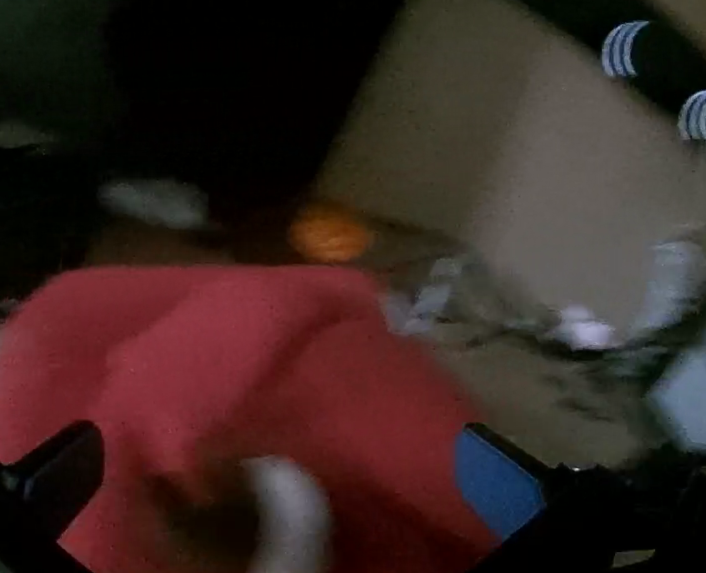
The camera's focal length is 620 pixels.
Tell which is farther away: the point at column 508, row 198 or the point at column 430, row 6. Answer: The point at column 508, row 198
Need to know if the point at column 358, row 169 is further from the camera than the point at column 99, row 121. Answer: Yes
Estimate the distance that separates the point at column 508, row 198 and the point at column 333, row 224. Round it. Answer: 0.19m
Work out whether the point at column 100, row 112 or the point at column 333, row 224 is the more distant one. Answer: The point at column 333, row 224
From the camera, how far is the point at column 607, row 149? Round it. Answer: 0.57m
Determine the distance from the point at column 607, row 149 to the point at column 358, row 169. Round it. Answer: 0.26m
